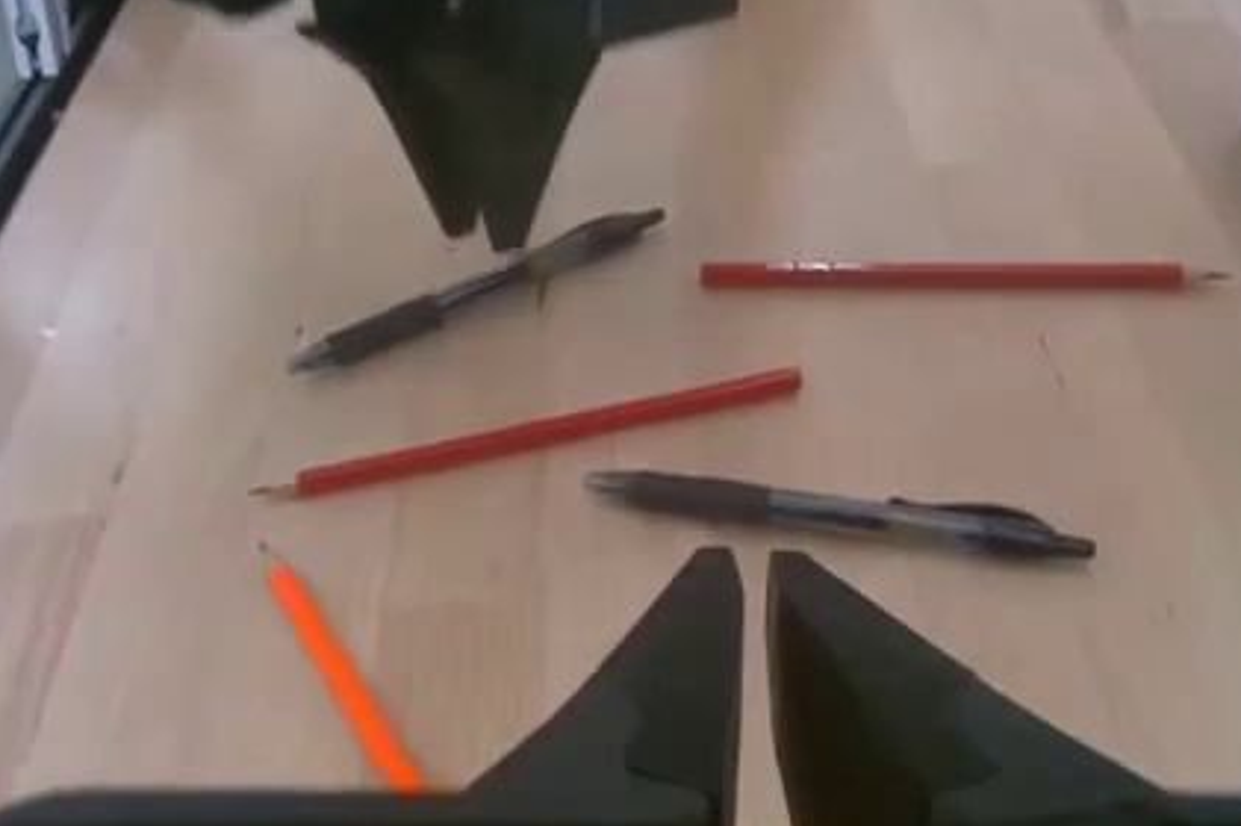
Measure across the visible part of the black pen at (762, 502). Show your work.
Actual size: about 14.4 cm
Edge pixels: (584, 482), (1091, 540)
Size in the image = sqrt((1091 - 584)^2 + (540 - 482)^2) = 510 px
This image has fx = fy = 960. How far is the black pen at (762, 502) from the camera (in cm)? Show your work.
Depth = focal length * actual size / size in the image = 960 * 14.4 / 510 = 27.1 cm
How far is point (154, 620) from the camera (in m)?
0.279
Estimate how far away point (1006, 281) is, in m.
0.325
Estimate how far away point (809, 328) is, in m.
0.322
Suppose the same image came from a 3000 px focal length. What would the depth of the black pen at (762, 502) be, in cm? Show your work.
Depth = focal length * actual size / size in the image = 3000 * 14.4 / 510 = 84.7 cm
